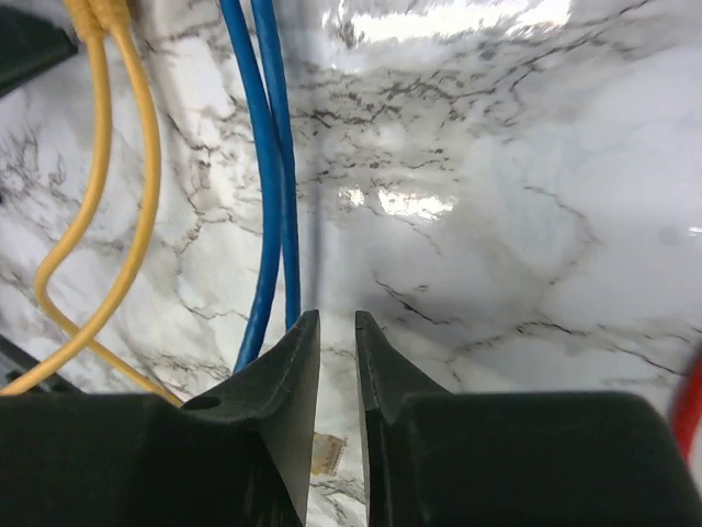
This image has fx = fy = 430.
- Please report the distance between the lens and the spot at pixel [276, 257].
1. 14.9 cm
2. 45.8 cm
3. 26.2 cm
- 1
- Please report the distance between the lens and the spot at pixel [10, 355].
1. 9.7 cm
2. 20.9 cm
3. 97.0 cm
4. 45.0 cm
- 4
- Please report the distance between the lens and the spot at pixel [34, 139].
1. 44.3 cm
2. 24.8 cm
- 2
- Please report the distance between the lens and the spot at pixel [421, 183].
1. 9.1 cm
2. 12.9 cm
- 2
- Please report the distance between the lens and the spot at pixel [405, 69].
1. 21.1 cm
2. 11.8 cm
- 2
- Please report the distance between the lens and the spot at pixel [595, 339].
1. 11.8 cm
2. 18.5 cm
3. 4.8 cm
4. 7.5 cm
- 1
